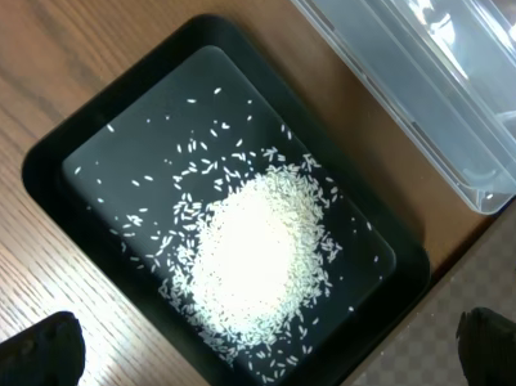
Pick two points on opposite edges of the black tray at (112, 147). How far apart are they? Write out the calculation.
Physical span: about 29.1 cm
Edge pixels: (109, 86), (365, 355)
Span in the image = sqrt((365 - 109)^2 + (355 - 86)^2) = 371 px
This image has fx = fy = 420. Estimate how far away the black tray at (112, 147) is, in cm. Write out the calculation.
Distance = focal length * physical span / span in the image = 420 * 29.1 / 371 = 32.9 cm
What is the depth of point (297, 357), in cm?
34.6
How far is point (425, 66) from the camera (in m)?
0.285
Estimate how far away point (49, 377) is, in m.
0.082
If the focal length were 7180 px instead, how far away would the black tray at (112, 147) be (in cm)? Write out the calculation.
Distance = focal length * physical span / span in the image = 7180 * 29.1 / 371 = 563.2 cm
